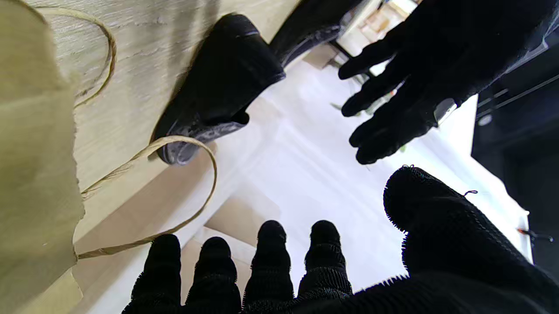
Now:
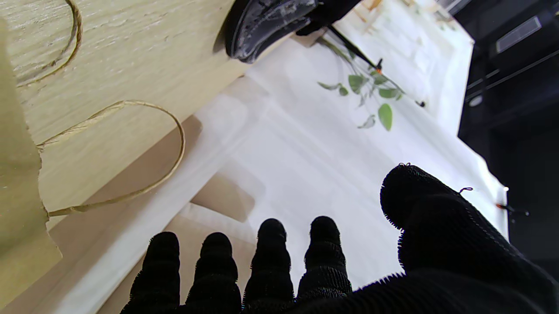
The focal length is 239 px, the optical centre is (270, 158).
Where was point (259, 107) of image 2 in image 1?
[273, 128]
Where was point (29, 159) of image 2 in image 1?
[74, 213]
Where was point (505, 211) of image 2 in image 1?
[527, 236]
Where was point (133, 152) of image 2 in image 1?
[149, 174]
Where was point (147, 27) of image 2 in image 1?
[176, 55]
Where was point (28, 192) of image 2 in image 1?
[64, 244]
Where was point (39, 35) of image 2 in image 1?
[75, 65]
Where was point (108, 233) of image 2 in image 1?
[120, 259]
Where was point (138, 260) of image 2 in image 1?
hidden
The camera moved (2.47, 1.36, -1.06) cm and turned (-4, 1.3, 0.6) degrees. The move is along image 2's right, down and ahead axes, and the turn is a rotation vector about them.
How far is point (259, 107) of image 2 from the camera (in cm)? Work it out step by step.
In image 1: (273, 128)
Lens distortion: small
With the camera's turn undone = (273, 128) rotated by (4, -1.3, -0.6) degrees = (267, 111)
Shift in x = 267 - 259 = 8 px, too small to triangulate
Depth ≈ 72.3 cm
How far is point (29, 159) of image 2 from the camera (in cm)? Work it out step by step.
In image 1: (74, 213)
Lens distortion: small
With the camera's turn undone = (74, 213) rotated by (4, -1.3, -0.6) degrees = (68, 199)
Shift in y = 199 - 159 = 40 px
Pixels from centre = 199 - 158 = 41 px
Depth = (focal length × move down - pixels from centre × move ahead) / shift = (239 × 1.36 - 41 × (-1.06)) / 40 = (325.04 - (-43.46)) / 40 = 368.5 / 40 = 9.2 cm
